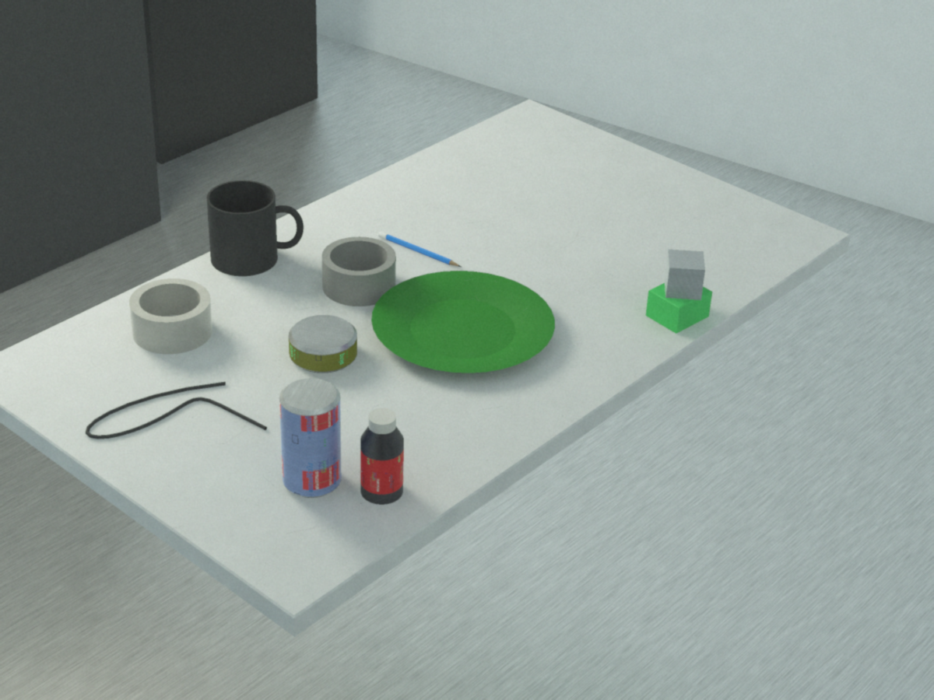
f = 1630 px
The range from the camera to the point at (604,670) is 289 centimeters.
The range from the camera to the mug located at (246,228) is 214 centimeters.
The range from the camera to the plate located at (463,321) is 210 centimeters.
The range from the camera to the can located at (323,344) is 199 centimeters.
